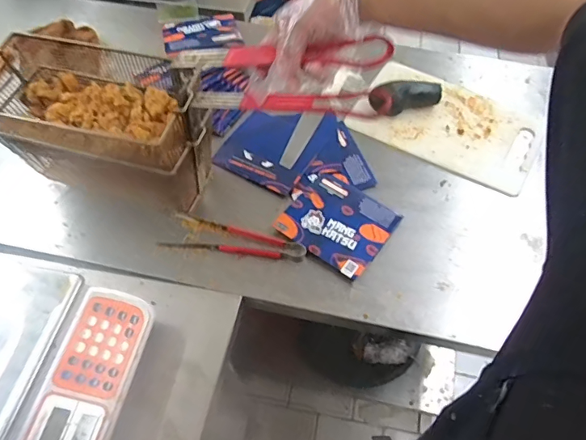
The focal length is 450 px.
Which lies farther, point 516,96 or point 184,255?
point 516,96

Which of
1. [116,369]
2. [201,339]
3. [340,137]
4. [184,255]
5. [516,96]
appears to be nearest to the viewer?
[116,369]

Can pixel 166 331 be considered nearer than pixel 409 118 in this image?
Yes

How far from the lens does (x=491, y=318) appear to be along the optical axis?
0.69 metres

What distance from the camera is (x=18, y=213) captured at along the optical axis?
0.85m

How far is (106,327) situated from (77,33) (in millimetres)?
735

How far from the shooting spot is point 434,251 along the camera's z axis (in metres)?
0.76

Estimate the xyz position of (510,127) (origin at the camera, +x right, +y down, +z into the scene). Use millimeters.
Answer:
(437, -186, 898)

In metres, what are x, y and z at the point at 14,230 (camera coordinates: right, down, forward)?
(-0.495, 0.018, 0.828)

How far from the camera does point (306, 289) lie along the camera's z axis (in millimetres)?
716

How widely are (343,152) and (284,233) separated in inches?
8.28

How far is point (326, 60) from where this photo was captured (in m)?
0.49

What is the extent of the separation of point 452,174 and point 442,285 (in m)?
0.23

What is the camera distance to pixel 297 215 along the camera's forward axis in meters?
0.78

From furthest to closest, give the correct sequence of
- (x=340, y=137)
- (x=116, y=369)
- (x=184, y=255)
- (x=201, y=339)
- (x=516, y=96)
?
1. (x=516, y=96)
2. (x=340, y=137)
3. (x=184, y=255)
4. (x=201, y=339)
5. (x=116, y=369)

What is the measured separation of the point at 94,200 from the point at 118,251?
0.11m

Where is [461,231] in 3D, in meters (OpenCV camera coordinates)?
(0.297, 0.021, 0.788)

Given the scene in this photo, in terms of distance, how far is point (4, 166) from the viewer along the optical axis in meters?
0.94

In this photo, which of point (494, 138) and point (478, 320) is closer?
point (478, 320)

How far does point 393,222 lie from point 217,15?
68.9 cm

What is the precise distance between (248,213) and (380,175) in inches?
10.08

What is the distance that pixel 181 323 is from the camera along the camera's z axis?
697 mm

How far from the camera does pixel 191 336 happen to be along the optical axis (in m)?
0.69
